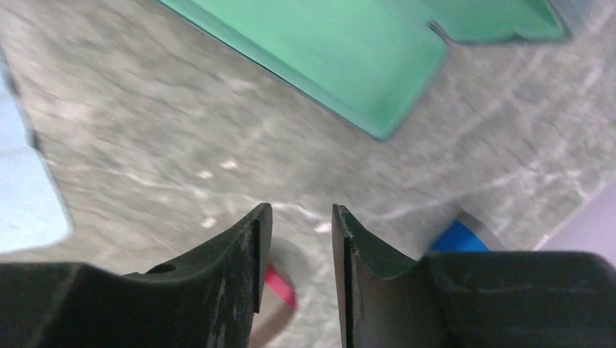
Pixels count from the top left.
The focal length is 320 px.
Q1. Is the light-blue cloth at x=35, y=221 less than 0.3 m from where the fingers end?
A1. Yep.

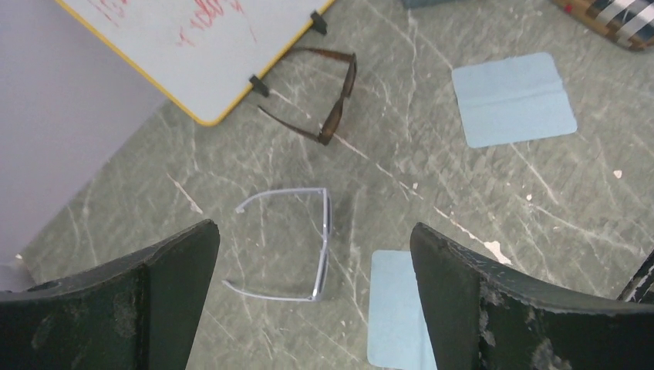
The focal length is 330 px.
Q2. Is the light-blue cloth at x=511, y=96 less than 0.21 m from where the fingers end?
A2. Nope.

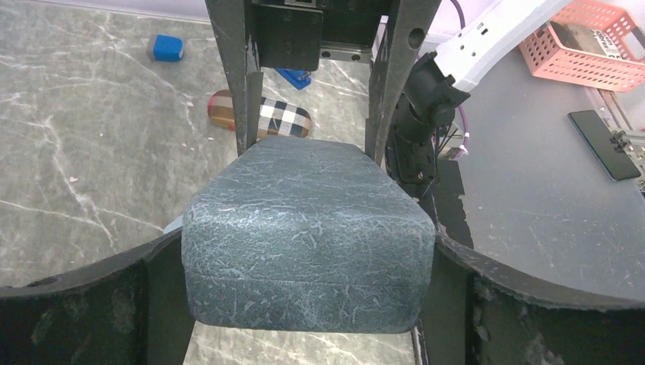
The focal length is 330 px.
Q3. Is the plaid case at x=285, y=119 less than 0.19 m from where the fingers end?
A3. Nope.

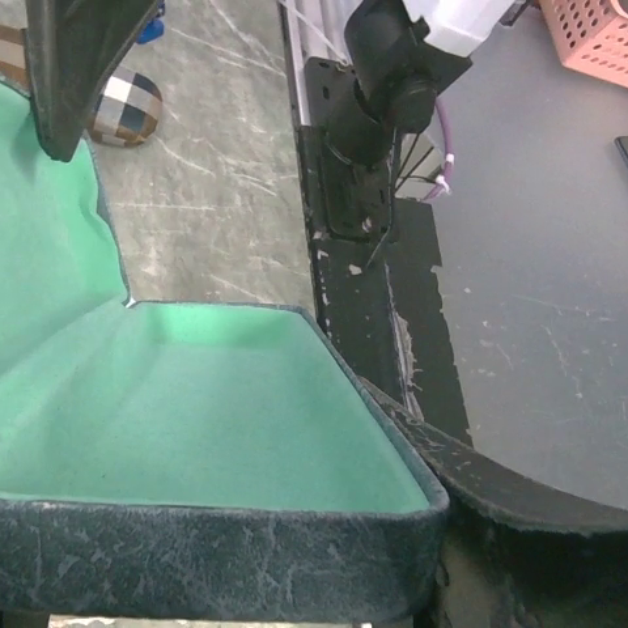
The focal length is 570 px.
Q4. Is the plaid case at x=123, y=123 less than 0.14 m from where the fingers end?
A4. Nope.

